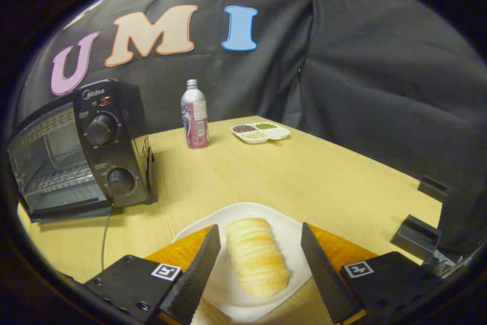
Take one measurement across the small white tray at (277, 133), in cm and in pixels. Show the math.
Physical span ≈ 16.0 cm
Edge pixels: (236, 135), (287, 129)
Span in the image = √((287 - 236)² + (135 - 129)²) = 51 px
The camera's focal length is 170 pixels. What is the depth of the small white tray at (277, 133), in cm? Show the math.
Distance = focal length × physical span / span in the image = 170 × 16.0 / 51 = 53.3 cm
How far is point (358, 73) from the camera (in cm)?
58.4
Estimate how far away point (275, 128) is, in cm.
54.4
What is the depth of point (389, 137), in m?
0.58
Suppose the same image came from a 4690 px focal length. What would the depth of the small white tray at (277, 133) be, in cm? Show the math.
Distance = focal length × physical span / span in the image = 4690 × 16.0 / 51 = 1471.4 cm
